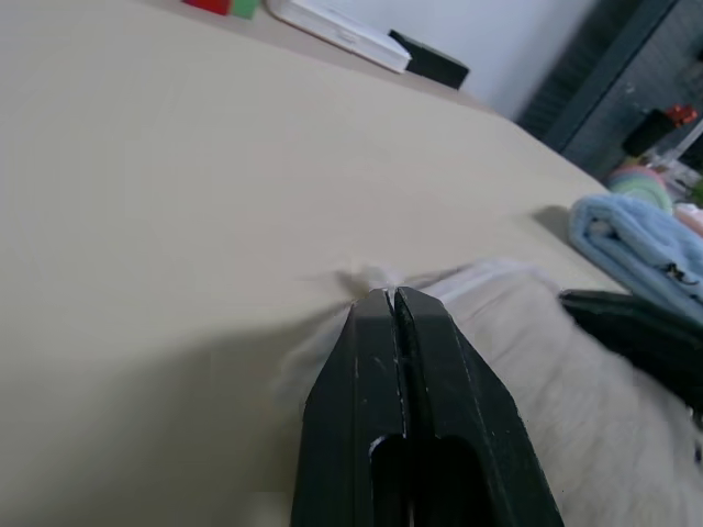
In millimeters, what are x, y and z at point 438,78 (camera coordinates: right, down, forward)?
(147, -310, 713)

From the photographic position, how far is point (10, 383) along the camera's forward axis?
81 millimetres

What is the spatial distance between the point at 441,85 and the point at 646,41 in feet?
1.895

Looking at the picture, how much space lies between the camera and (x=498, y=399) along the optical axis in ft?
0.209

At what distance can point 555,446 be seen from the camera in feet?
0.335

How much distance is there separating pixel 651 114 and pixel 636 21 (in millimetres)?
323

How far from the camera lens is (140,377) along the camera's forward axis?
93mm

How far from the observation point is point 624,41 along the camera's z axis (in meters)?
0.948

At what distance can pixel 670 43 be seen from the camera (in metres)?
1.010

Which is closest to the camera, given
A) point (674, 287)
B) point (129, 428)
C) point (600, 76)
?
point (129, 428)

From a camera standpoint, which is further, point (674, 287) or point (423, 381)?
point (674, 287)

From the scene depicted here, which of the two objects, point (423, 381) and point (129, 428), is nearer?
point (423, 381)

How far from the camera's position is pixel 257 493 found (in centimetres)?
8.4

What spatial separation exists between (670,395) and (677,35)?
1.216 meters

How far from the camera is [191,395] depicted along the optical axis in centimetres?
9.5

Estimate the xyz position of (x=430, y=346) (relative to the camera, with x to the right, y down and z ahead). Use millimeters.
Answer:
(13, 13, 70)

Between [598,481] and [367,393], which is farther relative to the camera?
[598,481]

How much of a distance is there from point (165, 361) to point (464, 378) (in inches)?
2.71

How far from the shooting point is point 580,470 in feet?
0.325

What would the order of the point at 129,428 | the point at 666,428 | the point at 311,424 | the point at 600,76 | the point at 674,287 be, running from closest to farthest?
1. the point at 311,424
2. the point at 129,428
3. the point at 666,428
4. the point at 674,287
5. the point at 600,76

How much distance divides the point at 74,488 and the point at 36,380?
0.024 metres

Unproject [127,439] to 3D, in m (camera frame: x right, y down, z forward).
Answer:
(-0.043, 0.034, 0.082)

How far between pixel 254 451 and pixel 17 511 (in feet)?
0.131
